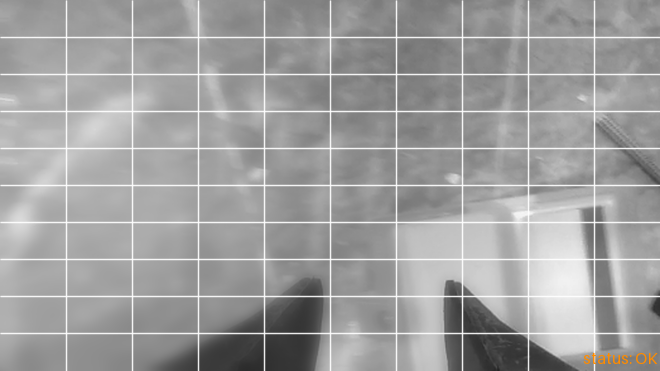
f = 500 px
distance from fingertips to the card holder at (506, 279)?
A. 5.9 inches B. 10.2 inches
A
